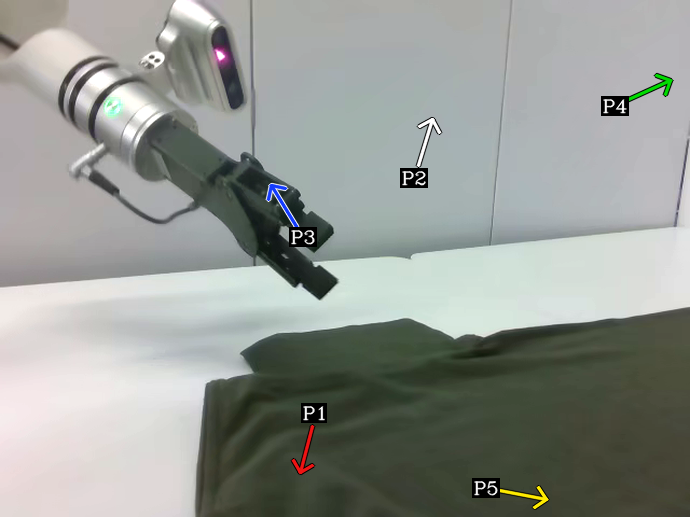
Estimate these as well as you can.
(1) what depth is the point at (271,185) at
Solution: 48.3 cm
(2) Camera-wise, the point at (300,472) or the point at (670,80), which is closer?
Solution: the point at (300,472)
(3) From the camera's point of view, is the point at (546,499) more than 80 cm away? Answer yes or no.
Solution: no
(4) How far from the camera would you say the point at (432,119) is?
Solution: 96.1 cm
